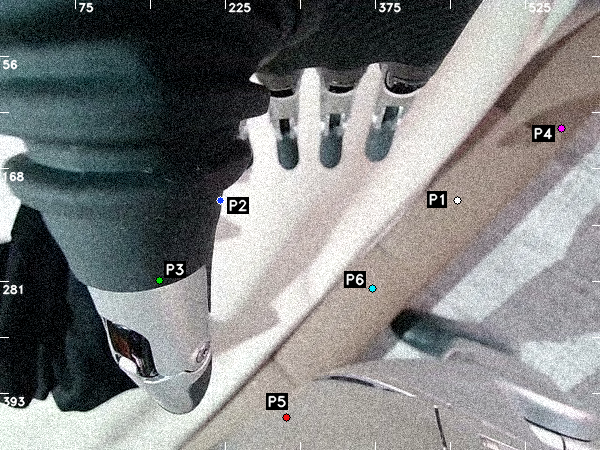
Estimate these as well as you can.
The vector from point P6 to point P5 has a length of 24.3 centimetres.
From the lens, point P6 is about 35.9 centimetres away.
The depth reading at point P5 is 14.2 centimetres.
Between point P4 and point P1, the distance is 13.3 centimetres.
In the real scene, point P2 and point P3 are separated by 2.3 centimetres, point to point.
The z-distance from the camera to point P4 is 32.5 centimetres.
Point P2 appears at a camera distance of 7.0 centimetres.
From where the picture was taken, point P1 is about 34.2 centimetres away.
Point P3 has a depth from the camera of 6.8 centimetres.
